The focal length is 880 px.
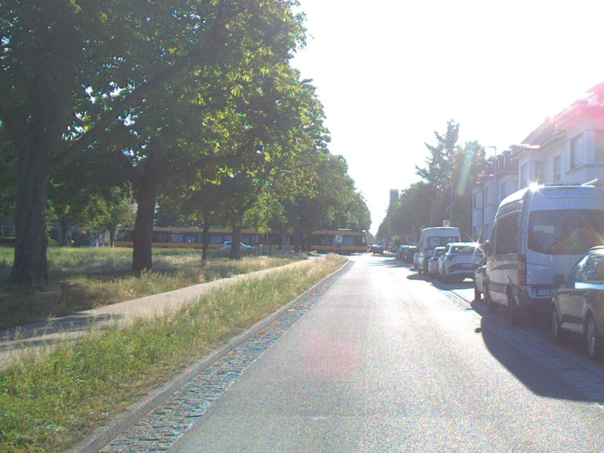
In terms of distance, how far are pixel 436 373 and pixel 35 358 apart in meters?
4.30

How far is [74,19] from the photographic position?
18.1m

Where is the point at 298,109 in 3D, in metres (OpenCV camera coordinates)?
(-0.11, -3.72, 29.66)

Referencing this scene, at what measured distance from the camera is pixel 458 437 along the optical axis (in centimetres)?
682

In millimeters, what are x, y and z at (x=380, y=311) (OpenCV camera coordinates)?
(1791, 1860, 20149)

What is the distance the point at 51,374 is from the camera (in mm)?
9128

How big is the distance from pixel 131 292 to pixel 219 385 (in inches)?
530

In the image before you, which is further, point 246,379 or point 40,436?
point 246,379

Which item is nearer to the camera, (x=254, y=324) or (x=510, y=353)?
(x=510, y=353)

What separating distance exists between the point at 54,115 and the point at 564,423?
16.1 meters

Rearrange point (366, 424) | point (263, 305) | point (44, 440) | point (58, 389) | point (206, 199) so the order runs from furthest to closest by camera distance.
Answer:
point (206, 199)
point (263, 305)
point (58, 389)
point (366, 424)
point (44, 440)

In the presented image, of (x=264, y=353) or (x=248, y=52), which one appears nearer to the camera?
(x=264, y=353)

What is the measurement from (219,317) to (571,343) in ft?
18.9

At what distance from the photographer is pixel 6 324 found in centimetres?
1457

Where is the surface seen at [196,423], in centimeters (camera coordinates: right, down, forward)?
(-88, 159, 756)

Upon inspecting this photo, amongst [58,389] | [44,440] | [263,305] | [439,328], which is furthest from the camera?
[263,305]

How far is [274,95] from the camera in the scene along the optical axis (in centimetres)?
2940

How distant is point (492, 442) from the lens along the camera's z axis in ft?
21.7

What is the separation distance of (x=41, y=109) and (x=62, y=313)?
20.2ft

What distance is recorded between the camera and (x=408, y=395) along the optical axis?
8.60m

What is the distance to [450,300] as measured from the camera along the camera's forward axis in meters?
25.3

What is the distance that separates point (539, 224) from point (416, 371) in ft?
23.3

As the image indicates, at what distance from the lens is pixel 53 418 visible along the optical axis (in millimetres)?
7202
